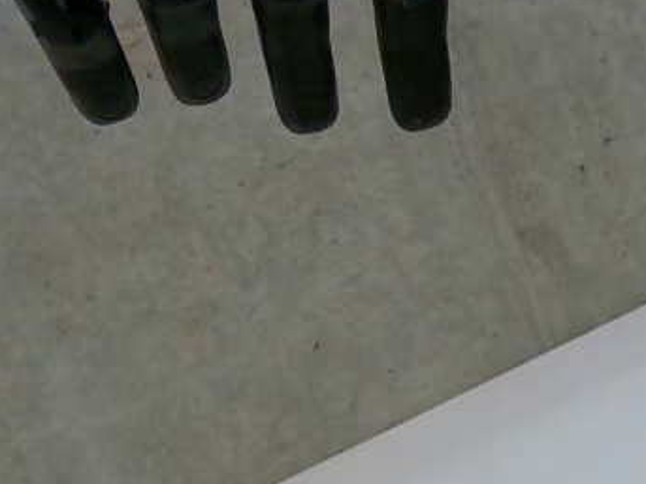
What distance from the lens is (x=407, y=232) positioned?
0.692 metres

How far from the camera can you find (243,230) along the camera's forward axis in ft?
2.220

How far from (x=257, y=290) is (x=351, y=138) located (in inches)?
6.43

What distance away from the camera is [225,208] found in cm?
67.6

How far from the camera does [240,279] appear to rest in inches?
26.54

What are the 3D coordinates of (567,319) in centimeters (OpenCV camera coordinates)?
(24.2, 7.6, 70.5)

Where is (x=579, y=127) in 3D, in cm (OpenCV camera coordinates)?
(25.2, -11.4, 71.5)

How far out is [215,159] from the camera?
67.7 centimetres

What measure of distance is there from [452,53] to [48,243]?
39.9 centimetres

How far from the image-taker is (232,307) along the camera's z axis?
0.672m

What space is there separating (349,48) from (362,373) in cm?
29.9

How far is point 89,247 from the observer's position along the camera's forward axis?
26.10 inches

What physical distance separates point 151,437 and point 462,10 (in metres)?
0.484

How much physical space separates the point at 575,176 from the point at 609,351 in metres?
0.186

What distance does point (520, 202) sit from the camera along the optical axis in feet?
2.315

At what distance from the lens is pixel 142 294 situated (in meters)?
0.665

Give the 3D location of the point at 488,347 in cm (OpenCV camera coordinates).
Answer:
(16.0, 10.1, 69.5)

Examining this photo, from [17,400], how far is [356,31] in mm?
438
